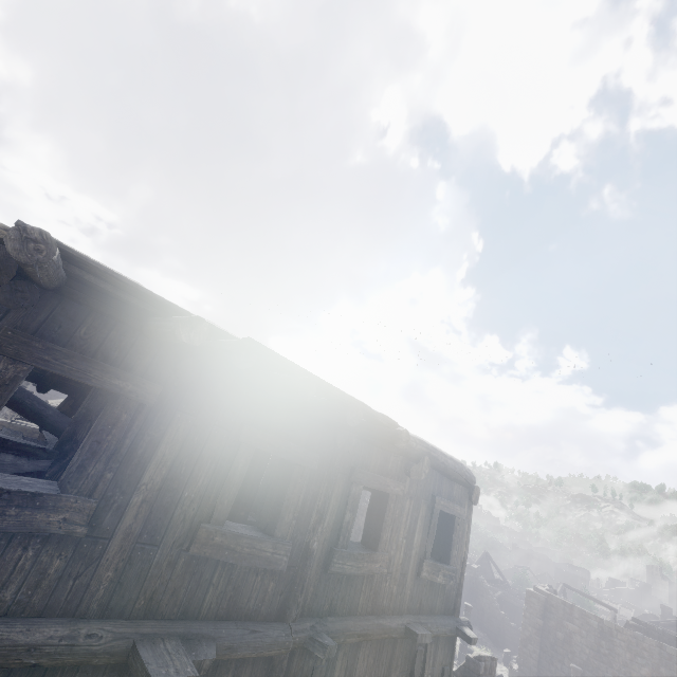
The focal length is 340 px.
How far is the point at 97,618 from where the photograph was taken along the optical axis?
3.02 metres

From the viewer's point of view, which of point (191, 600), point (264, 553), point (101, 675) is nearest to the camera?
point (101, 675)

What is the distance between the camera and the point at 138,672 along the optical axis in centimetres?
285

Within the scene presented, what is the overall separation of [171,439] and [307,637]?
3.15 m

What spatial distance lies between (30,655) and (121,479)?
1.30 m

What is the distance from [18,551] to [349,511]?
3777mm

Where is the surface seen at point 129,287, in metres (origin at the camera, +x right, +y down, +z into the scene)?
(-1.56, -0.38, 2.53)

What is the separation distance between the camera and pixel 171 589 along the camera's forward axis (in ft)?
11.4

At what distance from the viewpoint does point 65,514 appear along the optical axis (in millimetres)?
2895

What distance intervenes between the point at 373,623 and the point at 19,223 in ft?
21.2

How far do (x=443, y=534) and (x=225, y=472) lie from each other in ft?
17.7

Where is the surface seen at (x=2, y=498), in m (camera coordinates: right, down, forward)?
(-2.63, 1.25, 2.65)

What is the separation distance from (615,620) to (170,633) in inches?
2111

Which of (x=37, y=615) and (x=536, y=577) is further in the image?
(x=536, y=577)

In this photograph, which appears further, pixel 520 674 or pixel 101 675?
pixel 520 674

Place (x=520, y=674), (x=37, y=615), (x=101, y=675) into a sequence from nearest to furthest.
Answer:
1. (x=37, y=615)
2. (x=101, y=675)
3. (x=520, y=674)

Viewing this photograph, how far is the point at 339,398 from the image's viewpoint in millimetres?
3605

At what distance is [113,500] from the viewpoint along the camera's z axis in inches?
126

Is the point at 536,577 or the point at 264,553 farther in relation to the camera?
the point at 536,577

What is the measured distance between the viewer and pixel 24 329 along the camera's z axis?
2.89 m

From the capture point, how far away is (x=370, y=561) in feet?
17.4

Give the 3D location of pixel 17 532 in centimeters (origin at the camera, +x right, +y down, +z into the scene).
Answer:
(-254, 154, 268)

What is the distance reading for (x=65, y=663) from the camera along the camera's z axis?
9.09 feet
